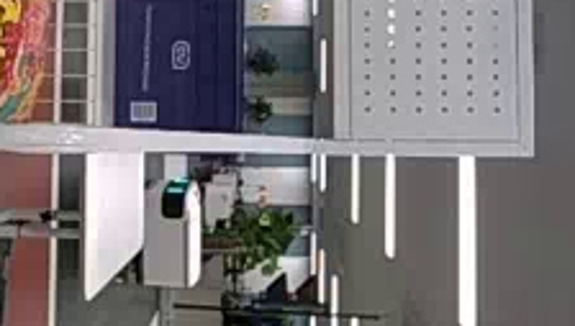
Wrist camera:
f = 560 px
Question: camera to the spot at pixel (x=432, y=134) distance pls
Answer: 2.0 ft.

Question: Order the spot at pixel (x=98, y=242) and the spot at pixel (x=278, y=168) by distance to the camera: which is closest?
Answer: The closer one is the spot at pixel (x=98, y=242).

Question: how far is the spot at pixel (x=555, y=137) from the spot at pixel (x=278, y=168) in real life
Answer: Best guess: 17.9 ft.

